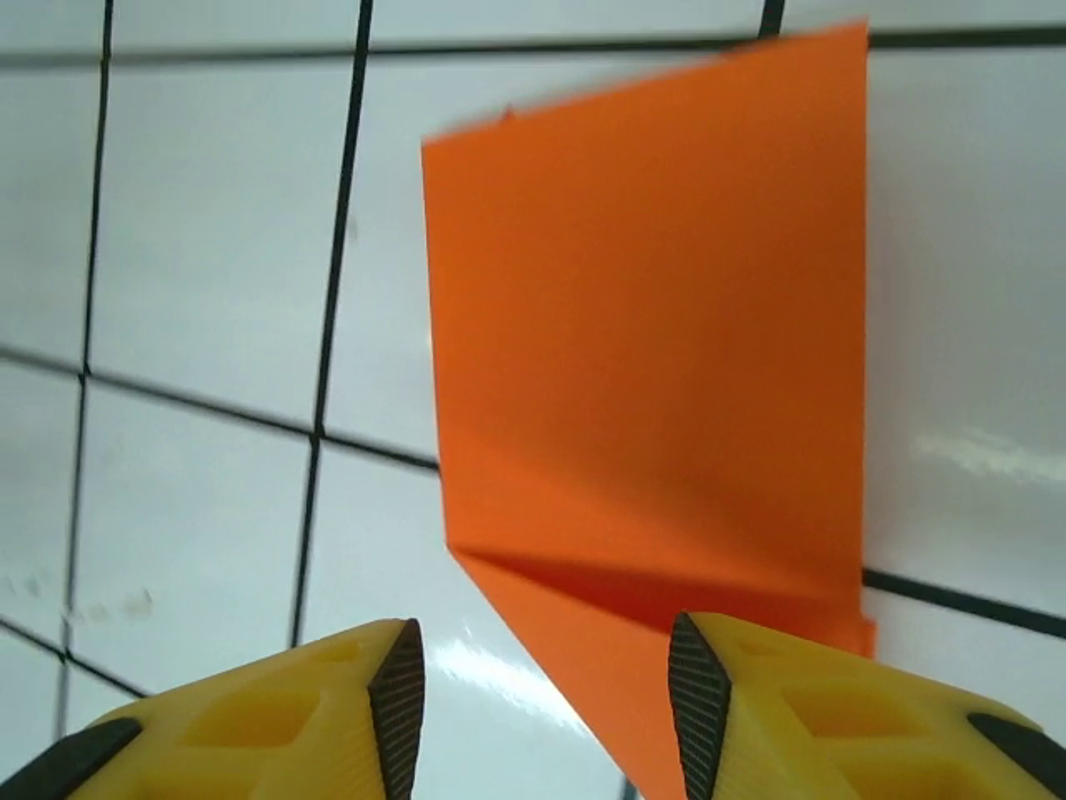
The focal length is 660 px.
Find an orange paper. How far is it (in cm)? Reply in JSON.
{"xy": [650, 317], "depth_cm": 12.2}
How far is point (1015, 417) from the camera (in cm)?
11.7
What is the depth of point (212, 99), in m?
0.188
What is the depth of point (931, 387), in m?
0.121
